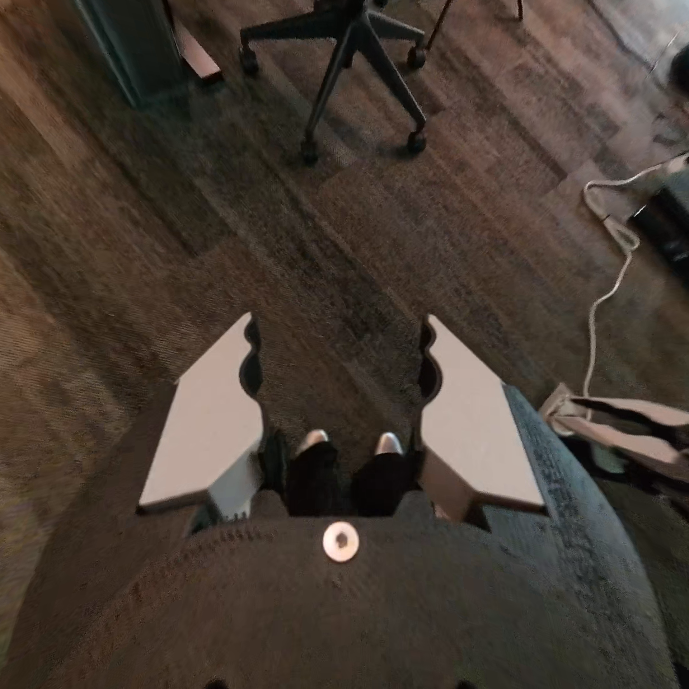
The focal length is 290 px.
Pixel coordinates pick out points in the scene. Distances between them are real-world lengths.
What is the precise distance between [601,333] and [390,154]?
0.986m

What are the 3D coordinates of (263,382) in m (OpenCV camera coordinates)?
(-0.221, 0.102, 0.788)

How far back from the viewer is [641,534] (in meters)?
0.892

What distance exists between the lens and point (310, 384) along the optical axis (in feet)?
2.656

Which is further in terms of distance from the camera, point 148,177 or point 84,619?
point 148,177

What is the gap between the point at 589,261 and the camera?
3.573 feet

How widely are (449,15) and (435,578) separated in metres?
1.920

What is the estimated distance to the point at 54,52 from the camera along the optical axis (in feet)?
2.895

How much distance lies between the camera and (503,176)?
3.614ft

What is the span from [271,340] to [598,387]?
1092 millimetres

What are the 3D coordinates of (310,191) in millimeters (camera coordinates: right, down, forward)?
(-110, -499, 941)

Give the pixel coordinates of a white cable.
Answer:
(593, 330)

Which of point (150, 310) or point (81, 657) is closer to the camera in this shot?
point (81, 657)

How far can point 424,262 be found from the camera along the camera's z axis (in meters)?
0.960

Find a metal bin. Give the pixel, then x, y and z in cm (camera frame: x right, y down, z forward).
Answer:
(134, 48), at (-57.1, -80.2, 78.4)

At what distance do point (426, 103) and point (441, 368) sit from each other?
1404mm

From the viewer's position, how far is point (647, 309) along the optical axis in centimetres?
109.2

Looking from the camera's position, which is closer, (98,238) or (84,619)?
(84,619)

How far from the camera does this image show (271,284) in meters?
0.851
